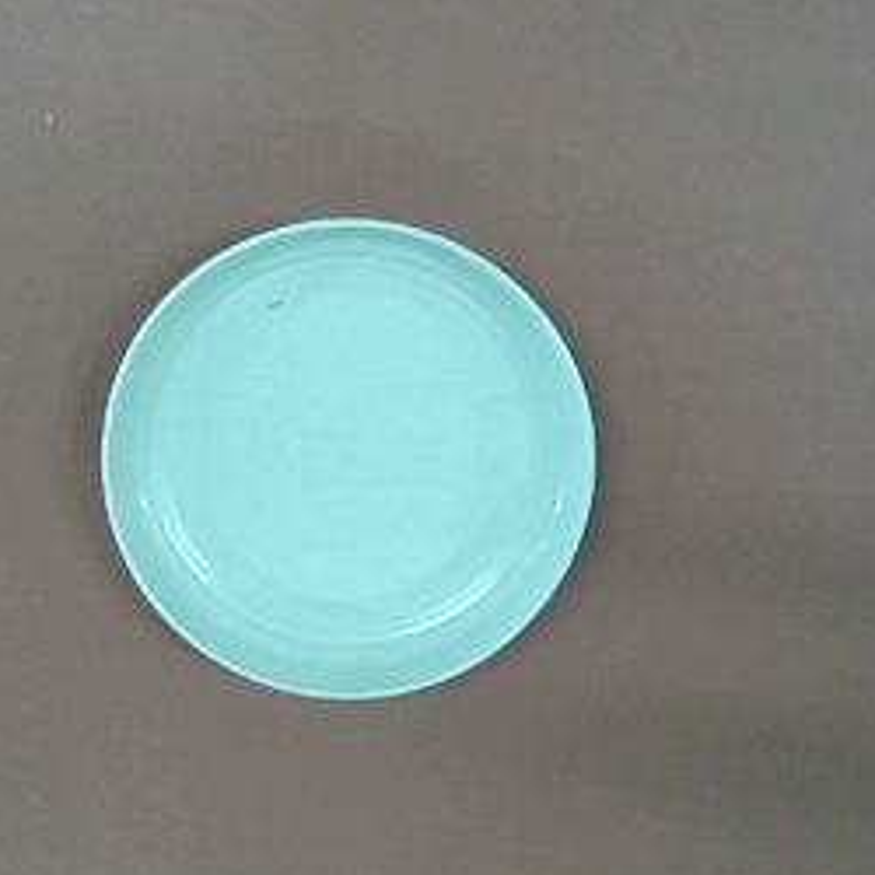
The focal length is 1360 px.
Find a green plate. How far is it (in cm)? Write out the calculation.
Position in the image: (348, 456)
Opposite edges: (103, 458), (596, 458)
Span in pixels = 596 - 103 = 493 px
True span ≈ 19.8 cm
Depth = focal length × true span / span in pixels = 1360 × 19.8 / 493 = 54.6 cm
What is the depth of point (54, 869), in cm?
61.9
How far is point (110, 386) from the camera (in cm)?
56.7
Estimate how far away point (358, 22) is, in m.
0.53
